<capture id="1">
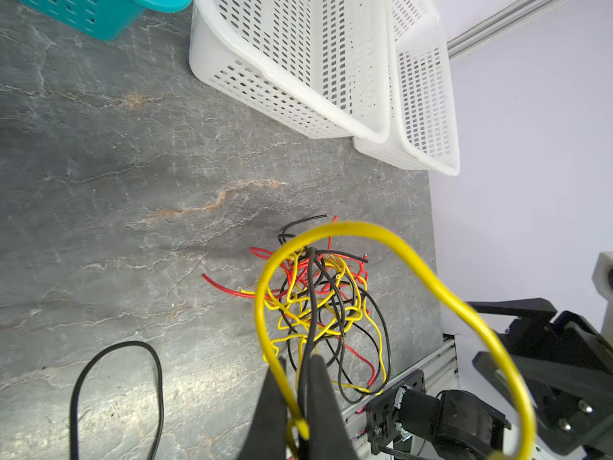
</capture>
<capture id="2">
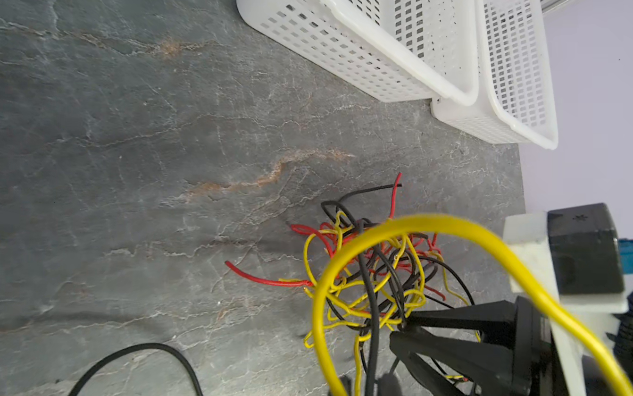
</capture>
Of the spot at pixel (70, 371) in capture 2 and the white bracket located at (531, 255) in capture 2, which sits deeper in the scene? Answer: The spot at pixel (70, 371) in capture 2.
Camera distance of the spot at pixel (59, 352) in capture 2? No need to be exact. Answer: 19 cm.
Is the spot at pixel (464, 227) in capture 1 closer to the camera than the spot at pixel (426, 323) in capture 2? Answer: No.
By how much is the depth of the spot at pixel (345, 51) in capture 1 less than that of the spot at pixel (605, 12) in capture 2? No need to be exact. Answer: 21 cm.
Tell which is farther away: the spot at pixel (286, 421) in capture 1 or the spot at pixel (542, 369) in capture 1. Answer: The spot at pixel (542, 369) in capture 1.
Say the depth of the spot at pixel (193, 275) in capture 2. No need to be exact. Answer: 24 cm.
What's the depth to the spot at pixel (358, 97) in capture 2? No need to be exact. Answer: 37 cm.
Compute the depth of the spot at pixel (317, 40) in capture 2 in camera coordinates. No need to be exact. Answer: 28 cm.
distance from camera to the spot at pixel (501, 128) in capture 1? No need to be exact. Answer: 66 cm.
